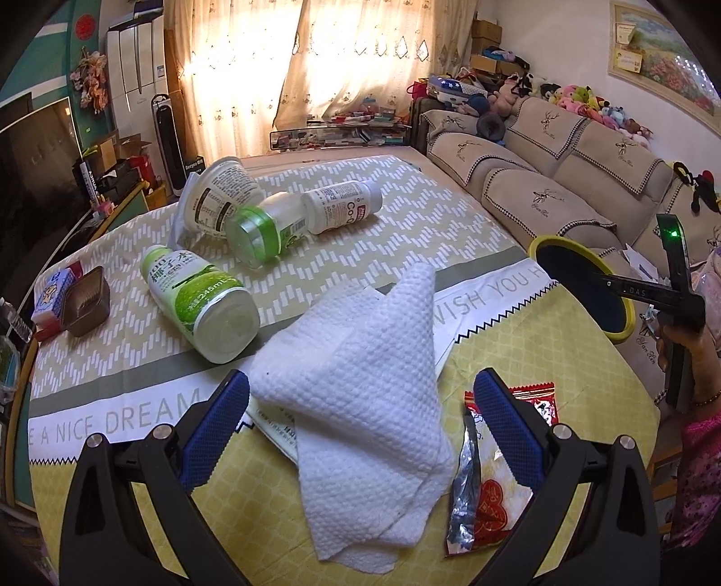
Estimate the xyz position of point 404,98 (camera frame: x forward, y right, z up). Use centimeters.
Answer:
(221.4, 46.5, 197.1)

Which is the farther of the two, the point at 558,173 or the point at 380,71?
the point at 380,71

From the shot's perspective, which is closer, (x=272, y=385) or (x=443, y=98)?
(x=272, y=385)

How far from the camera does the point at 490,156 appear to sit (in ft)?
4.50

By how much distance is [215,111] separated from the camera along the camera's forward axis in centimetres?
189.8

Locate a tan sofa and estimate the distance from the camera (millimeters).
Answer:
(563,180), 1271 millimeters

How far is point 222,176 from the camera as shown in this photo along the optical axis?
0.23 m

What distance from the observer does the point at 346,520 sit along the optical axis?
0.10 m

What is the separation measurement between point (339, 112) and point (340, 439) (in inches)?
111.32

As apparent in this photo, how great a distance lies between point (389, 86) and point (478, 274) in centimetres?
278.5

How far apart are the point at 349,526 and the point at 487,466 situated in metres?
0.09

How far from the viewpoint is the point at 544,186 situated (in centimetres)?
107.5

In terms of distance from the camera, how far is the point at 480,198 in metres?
1.43

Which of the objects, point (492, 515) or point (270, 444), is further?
point (270, 444)

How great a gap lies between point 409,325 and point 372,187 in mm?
211

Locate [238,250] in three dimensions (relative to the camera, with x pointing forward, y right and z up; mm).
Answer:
(242, -113, 44)

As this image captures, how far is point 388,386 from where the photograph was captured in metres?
0.11

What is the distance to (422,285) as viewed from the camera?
132 millimetres
